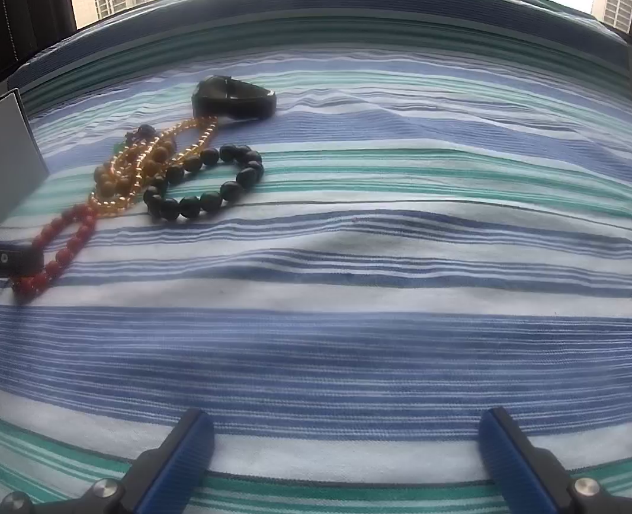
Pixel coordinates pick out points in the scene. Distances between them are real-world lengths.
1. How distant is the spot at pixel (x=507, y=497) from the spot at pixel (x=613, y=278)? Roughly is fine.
It's about 135 mm.
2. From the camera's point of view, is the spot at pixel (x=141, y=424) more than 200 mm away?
no
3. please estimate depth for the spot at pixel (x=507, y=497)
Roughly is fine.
Estimated at 70 mm.
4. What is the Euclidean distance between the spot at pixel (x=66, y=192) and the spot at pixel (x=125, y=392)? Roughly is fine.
The distance is about 206 mm.
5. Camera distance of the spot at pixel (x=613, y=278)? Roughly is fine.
The camera is 140 mm from the spot at pixel (x=613, y=278).
